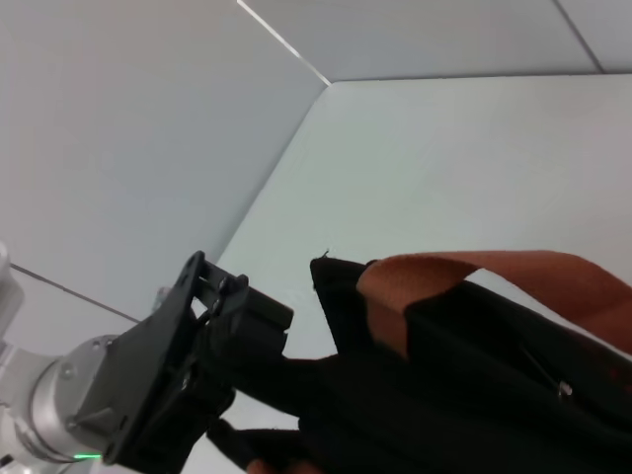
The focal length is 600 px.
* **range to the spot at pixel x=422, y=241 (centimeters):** 54.0
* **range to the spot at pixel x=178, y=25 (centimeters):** 71.5
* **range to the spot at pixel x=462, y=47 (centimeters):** 57.1
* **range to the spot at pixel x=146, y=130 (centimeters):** 72.1
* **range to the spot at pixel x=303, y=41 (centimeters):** 74.7
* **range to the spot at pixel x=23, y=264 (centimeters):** 67.7
